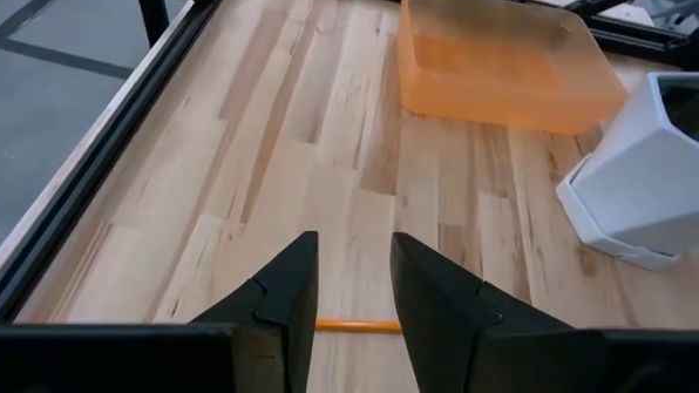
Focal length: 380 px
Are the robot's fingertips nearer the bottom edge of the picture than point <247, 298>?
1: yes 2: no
2

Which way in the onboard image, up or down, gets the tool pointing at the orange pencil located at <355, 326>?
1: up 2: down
2

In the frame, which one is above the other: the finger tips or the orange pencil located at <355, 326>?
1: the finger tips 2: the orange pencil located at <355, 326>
1

